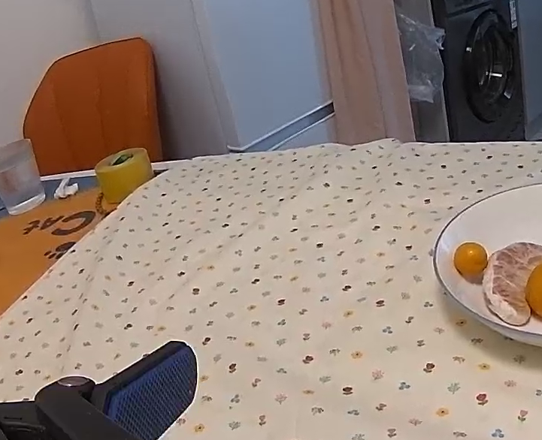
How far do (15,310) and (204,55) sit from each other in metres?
0.807

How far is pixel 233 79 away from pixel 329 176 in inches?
26.01

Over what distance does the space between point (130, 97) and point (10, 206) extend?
20.45 inches

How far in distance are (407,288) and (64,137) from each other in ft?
4.022

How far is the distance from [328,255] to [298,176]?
0.661 ft

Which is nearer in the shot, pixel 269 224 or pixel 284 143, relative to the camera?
pixel 269 224

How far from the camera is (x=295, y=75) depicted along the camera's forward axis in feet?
4.422

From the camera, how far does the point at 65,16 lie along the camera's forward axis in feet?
4.725

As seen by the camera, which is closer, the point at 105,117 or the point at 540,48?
the point at 105,117

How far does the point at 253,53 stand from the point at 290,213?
75.6 centimetres

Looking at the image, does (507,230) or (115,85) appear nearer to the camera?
(507,230)

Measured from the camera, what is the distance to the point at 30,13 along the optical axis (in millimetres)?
1375

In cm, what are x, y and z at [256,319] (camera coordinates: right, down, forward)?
(-1.3, 8.1, 45.3)

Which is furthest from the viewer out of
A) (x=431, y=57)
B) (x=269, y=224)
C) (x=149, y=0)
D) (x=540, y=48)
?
(x=540, y=48)

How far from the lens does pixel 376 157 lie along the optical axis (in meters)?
0.682

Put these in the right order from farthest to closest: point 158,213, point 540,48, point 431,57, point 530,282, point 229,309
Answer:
point 540,48, point 431,57, point 158,213, point 229,309, point 530,282

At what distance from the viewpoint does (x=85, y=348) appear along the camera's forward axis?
46.4 centimetres

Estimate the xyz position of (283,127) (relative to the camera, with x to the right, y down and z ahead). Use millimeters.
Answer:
(27, -225, 1354)

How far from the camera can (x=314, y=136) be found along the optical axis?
1.428 m

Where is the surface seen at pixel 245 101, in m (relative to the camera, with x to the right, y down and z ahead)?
(-0.062, -0.268, 1.261)

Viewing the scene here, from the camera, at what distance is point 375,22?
1386 millimetres

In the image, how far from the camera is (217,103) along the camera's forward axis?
4.098 ft

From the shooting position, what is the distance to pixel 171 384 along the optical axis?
11.8 cm
